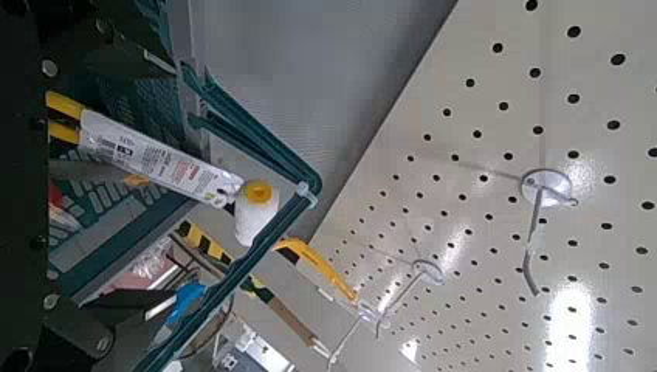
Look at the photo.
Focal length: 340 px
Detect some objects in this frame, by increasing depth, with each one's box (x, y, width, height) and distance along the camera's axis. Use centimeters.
metal pegboard hook: [521, 169, 59, 127], 25.3 cm
white paint roller: [234, 180, 45, 66], 31.5 cm
yellow handle tool: [273, 237, 86, 65], 35.0 cm
metal pegboard hook: [375, 259, 70, 80], 38.5 cm
metal pegboard hook: [315, 301, 66, 71], 51.5 cm

